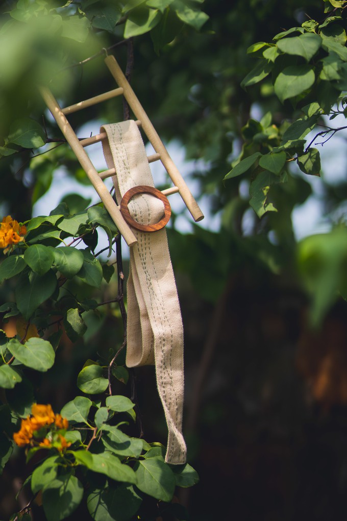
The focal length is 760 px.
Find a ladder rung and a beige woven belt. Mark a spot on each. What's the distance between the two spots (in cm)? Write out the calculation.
Ladder rung: pixel (114, 170), depth ≈ 105.0 cm
Beige woven belt: pixel (150, 282), depth ≈ 101.7 cm
Gap in the image plane ≈ 16.2 cm
Depth gap = 105.0 − 101.7 = 3.3 cm
Distance = √(gap in the image plane² + depth gap²) = √(16.2² + 3.3²) = 16.5 cm
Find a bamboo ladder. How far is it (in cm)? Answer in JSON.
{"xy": [100, 137], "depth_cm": 106.2}
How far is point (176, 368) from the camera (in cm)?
101.3
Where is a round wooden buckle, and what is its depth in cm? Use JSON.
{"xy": [145, 191], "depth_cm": 102.8}
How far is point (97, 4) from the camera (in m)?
1.055
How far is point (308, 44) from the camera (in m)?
0.954
